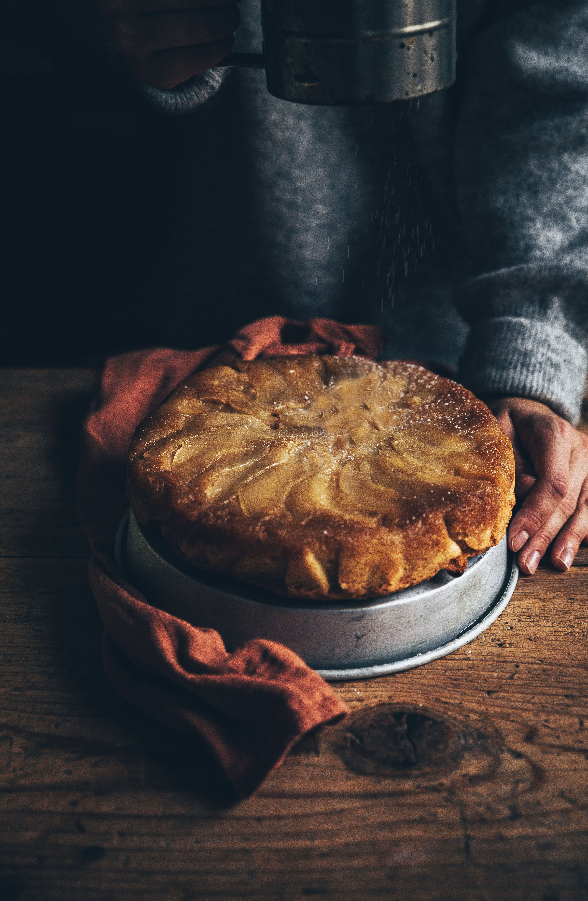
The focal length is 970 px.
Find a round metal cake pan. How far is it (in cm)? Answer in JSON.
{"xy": [321, 622], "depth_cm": 56.2}
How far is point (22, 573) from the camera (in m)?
0.667
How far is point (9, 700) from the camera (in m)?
0.566
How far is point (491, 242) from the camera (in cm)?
89.5
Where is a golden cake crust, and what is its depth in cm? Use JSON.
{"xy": [322, 474], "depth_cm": 61.0}
